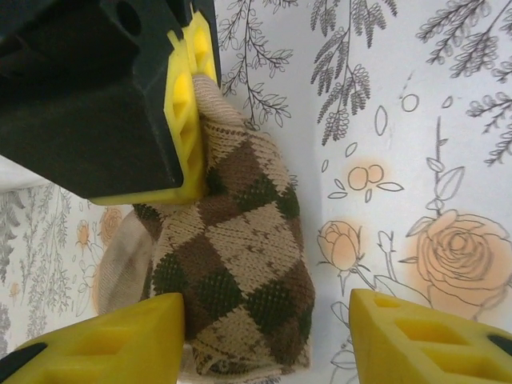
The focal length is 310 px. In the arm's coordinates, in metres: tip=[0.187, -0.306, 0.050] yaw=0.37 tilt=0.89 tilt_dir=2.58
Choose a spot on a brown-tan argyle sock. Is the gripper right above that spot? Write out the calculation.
Brown-tan argyle sock: pixel (228, 250)
Spot straight below the gripper: (264, 306)
Gap right in the image ≈ -0.008 m
Gap up in the image ≈ 0.016 m
Image right, in the arm's axes = (cos(yaw), sin(yaw)) = (cos(0.37), sin(0.37)) = (0.932, 0.362)
Image up, in the arm's axes = (-sin(yaw), cos(yaw)) = (-0.362, 0.932)
Move = gap right · image right + gap up · image up = -0.008 · (0.932, 0.362) + 0.016 · (-0.362, 0.932) = (-0.013, 0.012) m
New position = tip + move = (0.187, -0.306) + (-0.013, 0.012) = (0.174, -0.294) m
Length of the move = √((-0.013)² + 0.012²) = 0.018 m
Lined up (within 0.02 m)? 0.018 < 0.02, so yes
